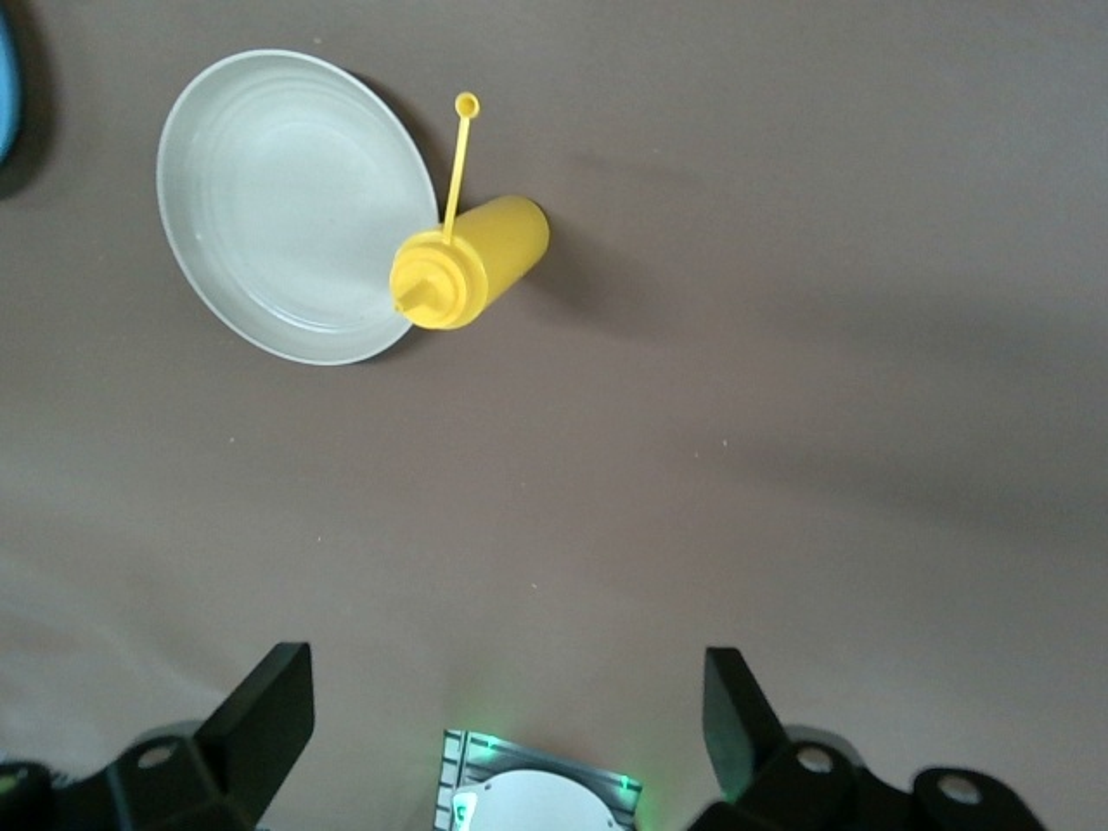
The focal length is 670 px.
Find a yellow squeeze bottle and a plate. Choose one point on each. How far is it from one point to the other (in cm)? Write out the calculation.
Yellow squeeze bottle: pixel (456, 267), depth ≈ 29.4 cm
Plate: pixel (295, 182), depth ≈ 44.4 cm
Offset in the image plane ≈ 15.9 cm
Depth offset = 44.4 - 29.4 = 15.0 cm
Straight-line distance = √(offset in the image plane² + depth offset²) = √(15.9² + 15.0²) = 21.9 cm
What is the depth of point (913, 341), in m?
0.413
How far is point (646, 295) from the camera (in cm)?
43.4
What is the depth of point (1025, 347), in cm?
40.2
